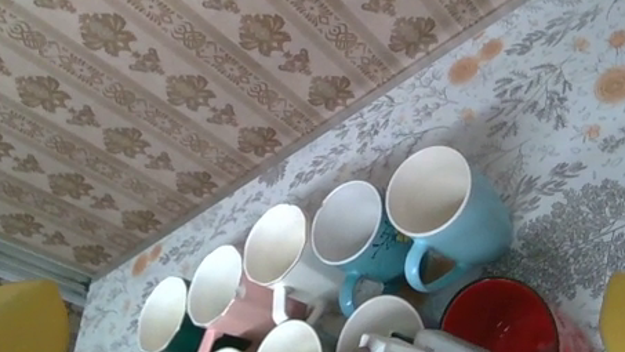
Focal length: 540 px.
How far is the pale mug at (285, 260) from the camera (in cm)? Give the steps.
Physical size ≈ 11.3 cm
Edge pixels: (258, 219), (320, 314)
Size in the image = sqrt((320 - 258)^2 + (314 - 219)^2) = 113 px
Depth = focal length * physical size / size in the image = 540 * 11.3 / 113 = 54.0 cm
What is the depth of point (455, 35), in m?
0.713
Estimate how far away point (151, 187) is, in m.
0.868
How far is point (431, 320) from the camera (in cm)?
49.4
